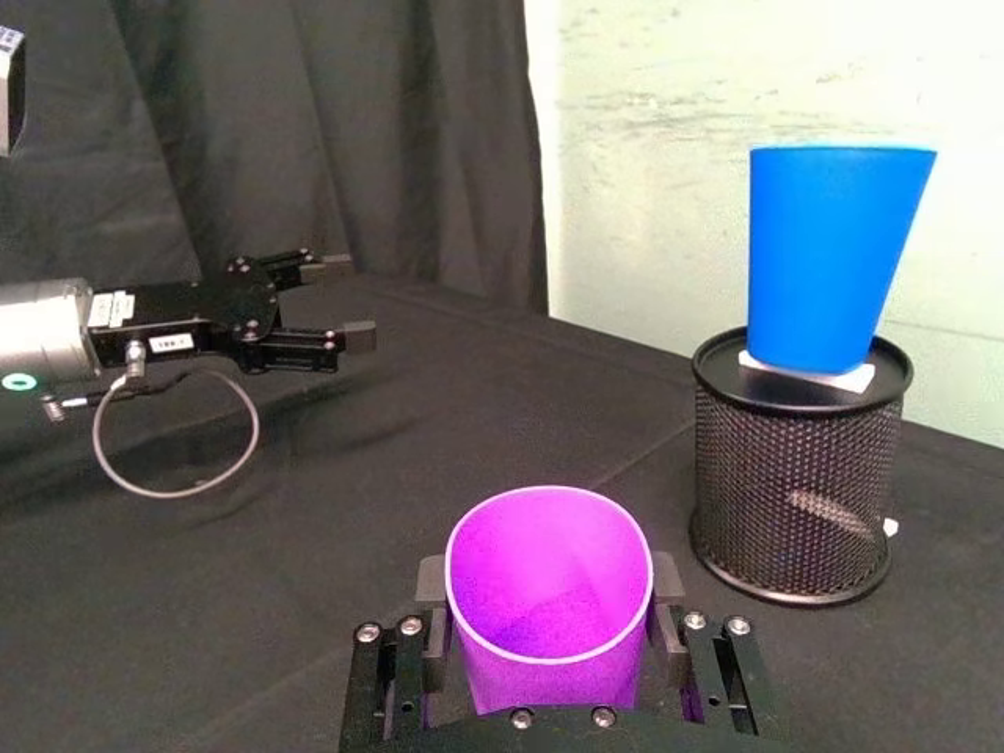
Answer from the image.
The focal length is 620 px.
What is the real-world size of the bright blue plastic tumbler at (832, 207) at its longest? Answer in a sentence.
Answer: The estimated length of the bright blue plastic tumbler at (832, 207) is 0.082 meters.
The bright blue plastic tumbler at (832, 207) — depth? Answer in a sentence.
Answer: The estimated depth of the bright blue plastic tumbler at (832, 207) from the camera is 0.211 meters.
